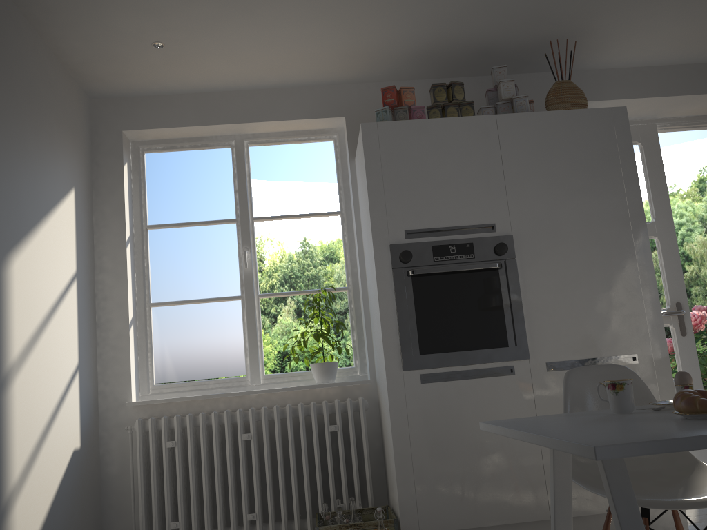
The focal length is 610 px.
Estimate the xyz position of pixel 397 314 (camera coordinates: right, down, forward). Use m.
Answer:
(0.21, 0.12, 2.90)

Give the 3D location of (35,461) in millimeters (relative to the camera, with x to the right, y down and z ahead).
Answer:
(-1299, 705, 2500)

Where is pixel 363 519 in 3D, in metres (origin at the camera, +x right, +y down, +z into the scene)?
(0.05, 1.15, 3.06)

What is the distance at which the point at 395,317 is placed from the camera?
9.54 ft

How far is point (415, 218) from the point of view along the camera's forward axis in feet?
9.82

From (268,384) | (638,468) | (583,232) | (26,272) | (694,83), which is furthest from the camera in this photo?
(694,83)

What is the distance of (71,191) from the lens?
3130mm

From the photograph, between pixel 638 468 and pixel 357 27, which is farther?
pixel 357 27

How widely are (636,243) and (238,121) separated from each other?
89.1 inches

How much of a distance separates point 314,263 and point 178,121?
891 centimetres

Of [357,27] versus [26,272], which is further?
[357,27]

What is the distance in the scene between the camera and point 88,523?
2988 mm

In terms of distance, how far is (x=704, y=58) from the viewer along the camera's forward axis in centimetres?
373

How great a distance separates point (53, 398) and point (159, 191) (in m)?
1.44

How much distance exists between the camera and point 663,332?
2970 millimetres

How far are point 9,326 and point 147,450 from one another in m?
1.11

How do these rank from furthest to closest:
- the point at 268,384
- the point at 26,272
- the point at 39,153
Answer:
the point at 268,384
the point at 39,153
the point at 26,272

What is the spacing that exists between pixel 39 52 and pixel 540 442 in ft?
9.25

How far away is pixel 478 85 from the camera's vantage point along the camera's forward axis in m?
3.68

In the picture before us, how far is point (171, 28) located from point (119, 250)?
3.97 feet

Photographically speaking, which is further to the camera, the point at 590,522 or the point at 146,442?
the point at 146,442

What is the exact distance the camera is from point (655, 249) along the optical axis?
40.8ft

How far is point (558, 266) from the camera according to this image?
2994 millimetres
